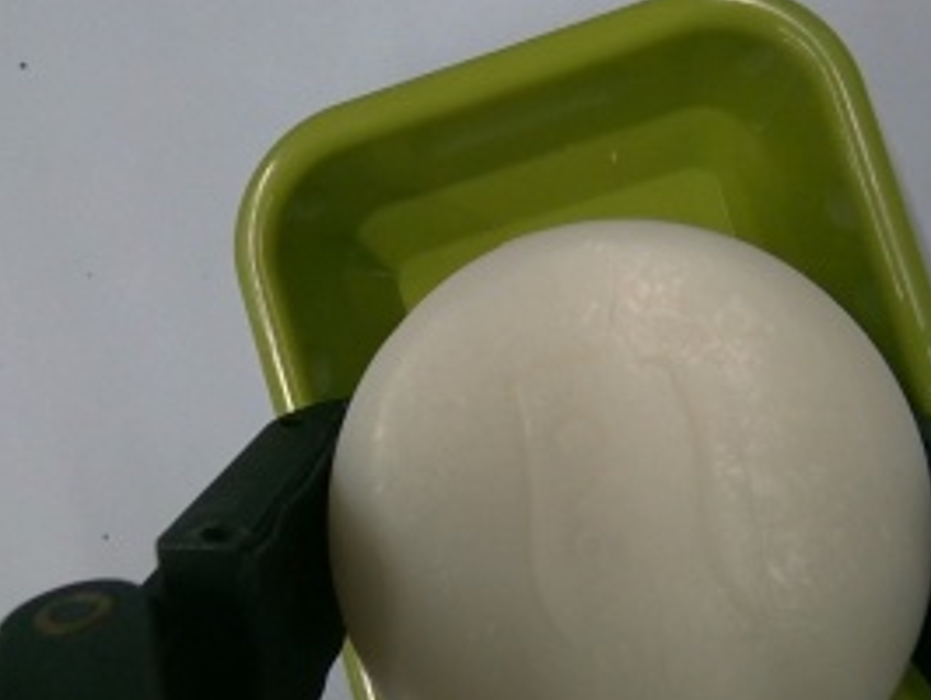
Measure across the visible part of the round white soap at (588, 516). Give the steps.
Actual size: about 6.1 cm
Edge pixels: (330, 516), (929, 516)
Size in the image = 929 - 330 = 599 px
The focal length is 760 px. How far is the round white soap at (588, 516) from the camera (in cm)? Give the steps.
Distance = focal length * actual size / size in the image = 760 * 6.1 / 599 = 7.7 cm
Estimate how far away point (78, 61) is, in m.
0.154
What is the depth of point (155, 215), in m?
0.151
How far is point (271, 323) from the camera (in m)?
0.110
